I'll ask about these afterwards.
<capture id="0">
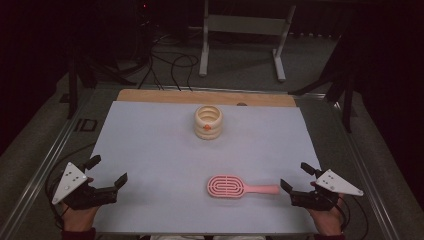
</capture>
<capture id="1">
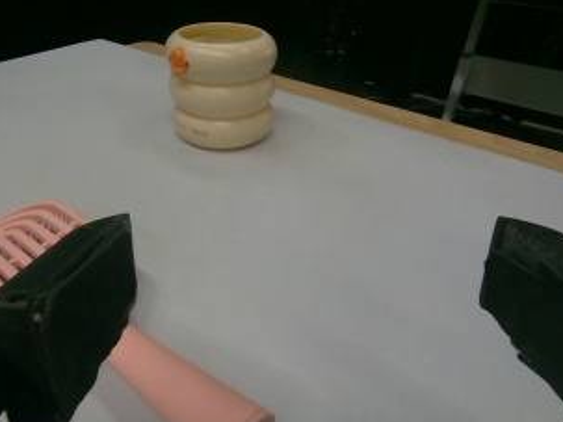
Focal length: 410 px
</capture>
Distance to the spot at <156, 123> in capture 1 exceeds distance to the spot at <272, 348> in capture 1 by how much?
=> 21.4 cm more distance.
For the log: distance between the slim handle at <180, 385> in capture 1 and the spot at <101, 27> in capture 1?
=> approx 90.1 cm
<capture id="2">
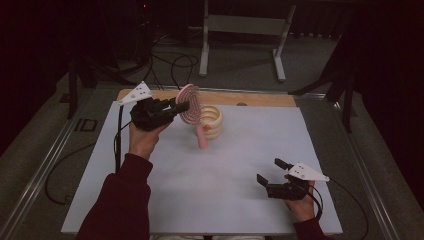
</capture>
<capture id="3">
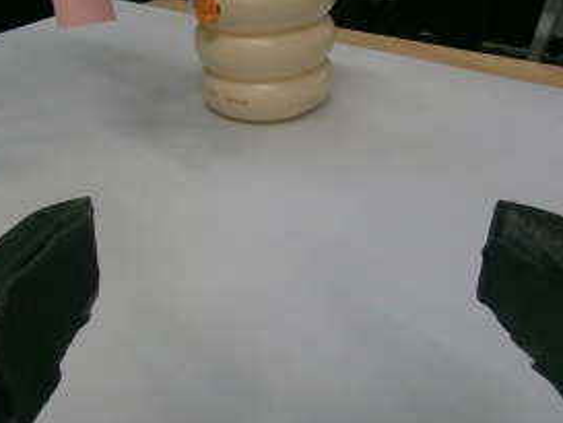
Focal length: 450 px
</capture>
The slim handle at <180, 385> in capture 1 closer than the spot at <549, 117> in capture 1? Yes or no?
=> Yes.
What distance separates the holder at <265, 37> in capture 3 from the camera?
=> Its depth is about 28.6 cm.
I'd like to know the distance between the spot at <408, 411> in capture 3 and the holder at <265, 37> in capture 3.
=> My estimate is 22.6 cm.
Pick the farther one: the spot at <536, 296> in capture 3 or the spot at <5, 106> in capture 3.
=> The spot at <5, 106> in capture 3, it's more distant.
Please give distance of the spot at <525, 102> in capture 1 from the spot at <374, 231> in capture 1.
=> They're about 155.9 cm apart.
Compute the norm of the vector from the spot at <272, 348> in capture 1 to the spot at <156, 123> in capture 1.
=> They're about 30.2 cm apart.
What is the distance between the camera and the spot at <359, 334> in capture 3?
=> 18.9 cm from the camera.
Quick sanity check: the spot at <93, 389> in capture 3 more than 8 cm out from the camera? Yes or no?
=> Yes.
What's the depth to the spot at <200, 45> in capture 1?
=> The spot at <200, 45> in capture 1 sits about 33.6 cm away.
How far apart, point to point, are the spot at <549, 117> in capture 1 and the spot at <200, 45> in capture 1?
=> Roughly 201.3 cm.
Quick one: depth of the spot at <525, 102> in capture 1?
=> Its depth is about 154.6 cm.
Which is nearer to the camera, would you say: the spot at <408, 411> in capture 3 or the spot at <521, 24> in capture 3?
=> The spot at <408, 411> in capture 3, by the look of it.
